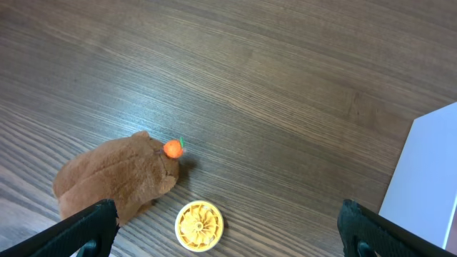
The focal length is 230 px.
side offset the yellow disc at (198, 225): left by 3 cm
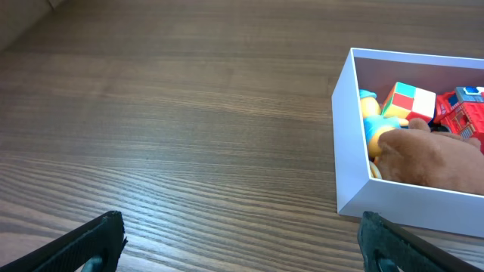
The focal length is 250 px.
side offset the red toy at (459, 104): right by 27 cm
